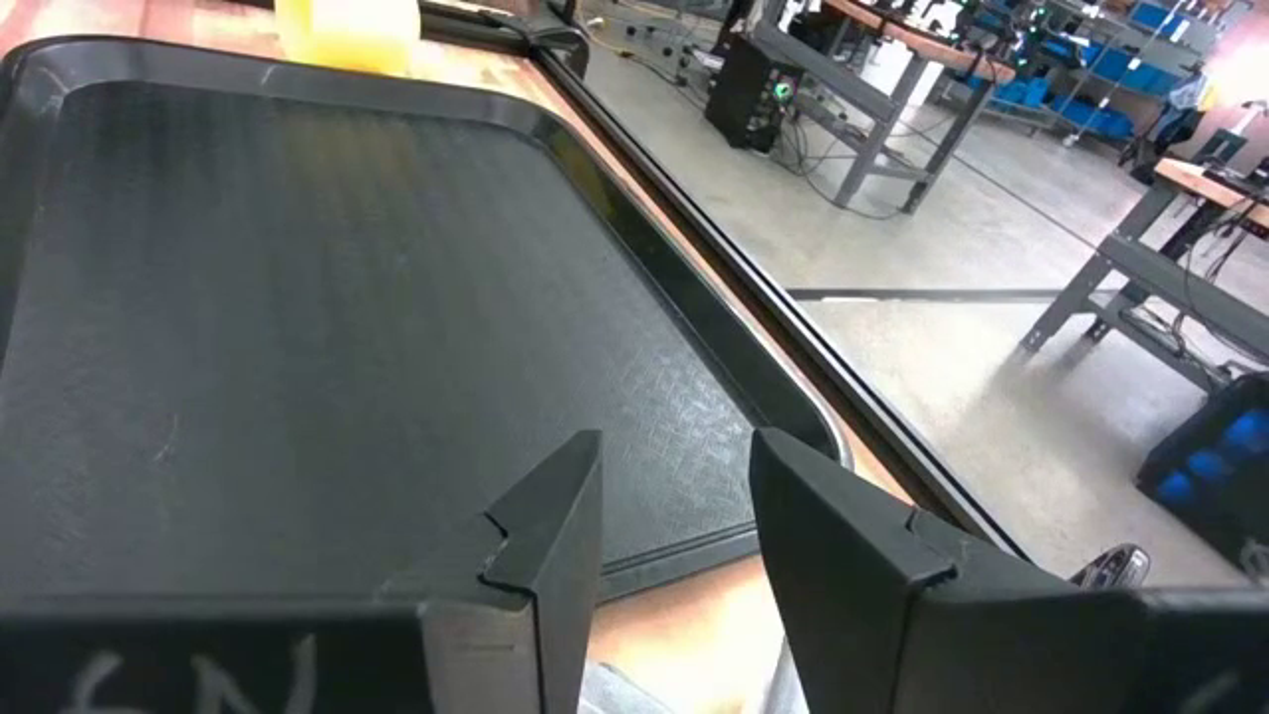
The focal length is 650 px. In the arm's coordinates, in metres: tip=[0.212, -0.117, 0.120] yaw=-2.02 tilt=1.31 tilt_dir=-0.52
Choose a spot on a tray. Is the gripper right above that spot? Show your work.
Tray: at (346, 286)
Spot straight below the gripper: below the image
Offset right in the image ≈ -0.126 m
Offset up in the image ≈ 0.207 m
Image right, in the arm's axes = (cos(yaw), sin(yaw)) = (cos(-2.02), sin(-2.02)) = (-0.434, -0.901)
Image up, in the arm's axes = (-sin(yaw), cos(yaw)) = (0.901, -0.434)
Move = offset right * image right + offset up * image up = -0.126 * (-0.434, -0.901) + 0.207 * (0.901, -0.434) = (0.241, 0.024) m
Goal = tip + move = (0.212, -0.117) + (0.241, 0.024) = (0.453, -0.093) m
Length of the move = sqrt(0.241^2 + 0.024^2) = 0.242 m
Lined up (within 0.02 m)? 0.242 >= 0.02, so no
